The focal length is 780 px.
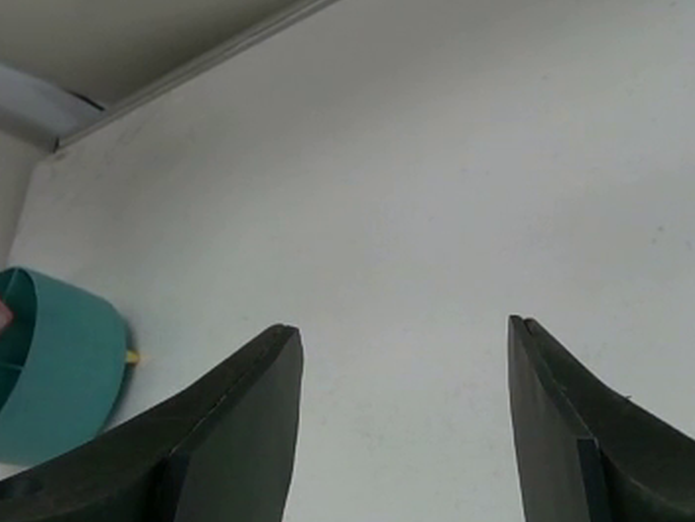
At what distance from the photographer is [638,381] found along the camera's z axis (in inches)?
14.57

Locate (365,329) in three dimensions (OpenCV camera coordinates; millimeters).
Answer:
(12, 44, 502)

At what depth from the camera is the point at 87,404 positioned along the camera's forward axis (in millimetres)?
609

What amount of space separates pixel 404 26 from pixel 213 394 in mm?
525

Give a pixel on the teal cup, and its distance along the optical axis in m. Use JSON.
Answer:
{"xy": [34, 391], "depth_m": 0.574}

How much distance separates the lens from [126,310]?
0.70 meters

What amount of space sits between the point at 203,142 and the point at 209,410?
637 millimetres

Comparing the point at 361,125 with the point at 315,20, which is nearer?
the point at 361,125

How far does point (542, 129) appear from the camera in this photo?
0.47 metres

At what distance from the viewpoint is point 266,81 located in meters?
0.69

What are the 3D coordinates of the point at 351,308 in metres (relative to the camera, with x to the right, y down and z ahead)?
(0.003, 0.031, 0.518)

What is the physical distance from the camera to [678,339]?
1.192 feet

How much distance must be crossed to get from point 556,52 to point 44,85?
72.4cm

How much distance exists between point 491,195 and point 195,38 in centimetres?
48.3

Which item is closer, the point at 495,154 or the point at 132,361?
the point at 495,154

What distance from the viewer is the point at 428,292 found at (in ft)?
1.57

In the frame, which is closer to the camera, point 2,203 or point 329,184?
point 329,184

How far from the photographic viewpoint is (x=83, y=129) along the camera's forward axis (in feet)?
2.94
